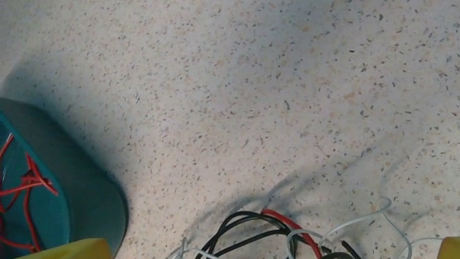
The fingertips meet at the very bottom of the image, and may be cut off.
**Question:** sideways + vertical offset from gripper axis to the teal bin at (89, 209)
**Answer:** 0.140 m to the left / 0.091 m down

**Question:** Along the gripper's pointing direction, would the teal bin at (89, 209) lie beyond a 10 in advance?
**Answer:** No

